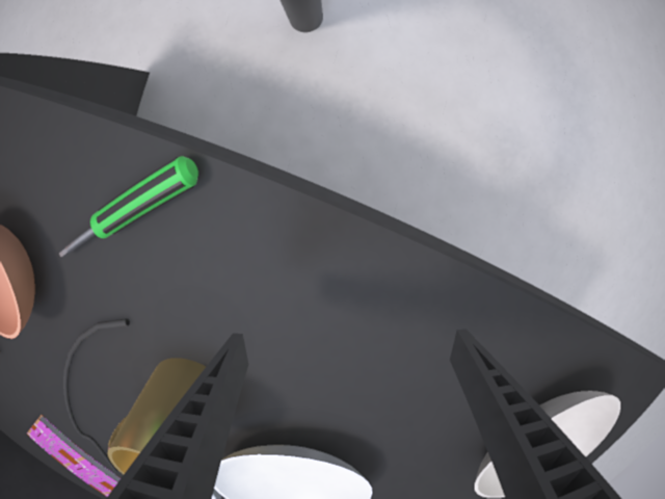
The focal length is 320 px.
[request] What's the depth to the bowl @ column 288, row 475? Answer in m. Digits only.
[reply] 0.264
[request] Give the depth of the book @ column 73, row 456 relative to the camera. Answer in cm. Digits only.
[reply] 29.3
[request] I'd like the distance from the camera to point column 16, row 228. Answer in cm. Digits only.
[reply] 16.9
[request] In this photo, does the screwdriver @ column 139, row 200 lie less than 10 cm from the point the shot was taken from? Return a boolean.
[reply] false
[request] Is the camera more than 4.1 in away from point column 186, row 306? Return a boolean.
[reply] true
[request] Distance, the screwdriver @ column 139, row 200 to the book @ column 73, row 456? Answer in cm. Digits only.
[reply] 46.5
